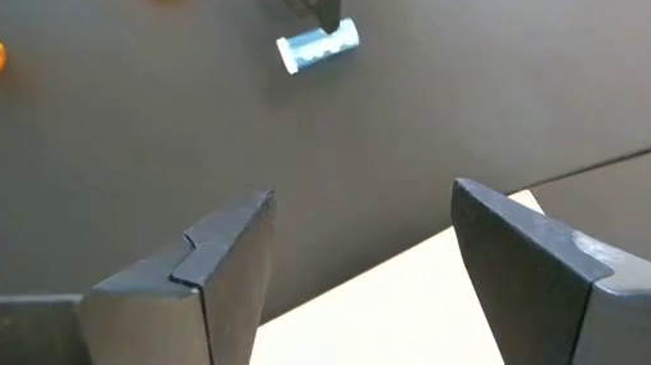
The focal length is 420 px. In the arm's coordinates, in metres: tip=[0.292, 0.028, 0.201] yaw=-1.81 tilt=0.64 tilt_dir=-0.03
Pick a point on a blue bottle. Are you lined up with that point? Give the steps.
Blue bottle: pixel (318, 46)
Going straight down, the gripper lands at: (394, 232)
Offset right in the image ~ -0.054 m
Offset up in the image ~ 0.142 m
Image right, in the arm's axes = (cos(yaw), sin(yaw)) = (cos(-1.81), sin(-1.81)) = (-0.237, -0.972)
Image up, in the arm's axes = (-sin(yaw), cos(yaw)) = (0.972, -0.237)
Move = offset right * image right + offset up * image up = -0.054 * (-0.237, -0.972) + 0.142 * (0.972, -0.237) = (0.151, 0.019) m
New position = tip + move = (0.292, 0.028) + (0.151, 0.019) = (0.443, 0.047) m
Distance to move = sqrt(0.151**2 + 0.019**2) = 0.152 m
Lined up (within 0.02 m)? 0.152 >= 0.02, so no
